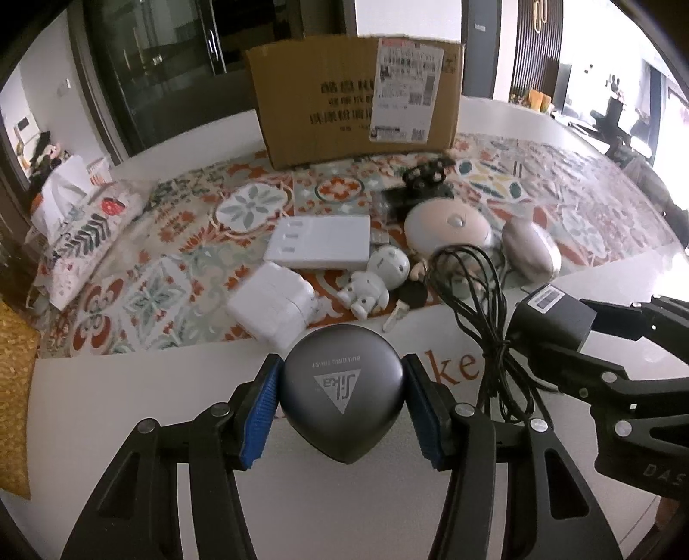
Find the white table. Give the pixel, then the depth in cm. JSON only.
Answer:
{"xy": [128, 387], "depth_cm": 14.7}

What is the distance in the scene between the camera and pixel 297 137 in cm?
25.9

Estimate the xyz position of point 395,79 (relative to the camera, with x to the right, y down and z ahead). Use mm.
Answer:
(55, -221, 205)

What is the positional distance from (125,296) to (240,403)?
21.7cm

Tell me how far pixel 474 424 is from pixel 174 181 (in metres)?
0.445

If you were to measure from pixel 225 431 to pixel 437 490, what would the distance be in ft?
0.373

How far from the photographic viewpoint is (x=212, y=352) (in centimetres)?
16.3

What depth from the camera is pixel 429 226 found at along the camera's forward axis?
172 millimetres

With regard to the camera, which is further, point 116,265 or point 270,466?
point 116,265

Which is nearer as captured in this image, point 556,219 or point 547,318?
point 547,318

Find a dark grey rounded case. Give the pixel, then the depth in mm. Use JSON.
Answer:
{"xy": [342, 398], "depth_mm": 94}

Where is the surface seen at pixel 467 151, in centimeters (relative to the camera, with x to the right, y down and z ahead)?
(17.6, -19.8, 30.1)

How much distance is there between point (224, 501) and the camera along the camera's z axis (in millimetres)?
42

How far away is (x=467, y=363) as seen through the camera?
0.481ft

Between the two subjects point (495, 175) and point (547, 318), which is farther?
point (495, 175)

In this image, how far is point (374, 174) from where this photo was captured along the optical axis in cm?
26.6

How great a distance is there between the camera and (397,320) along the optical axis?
0.549 ft

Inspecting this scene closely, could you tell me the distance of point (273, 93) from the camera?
212 millimetres

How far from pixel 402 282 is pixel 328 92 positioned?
21.3 centimetres
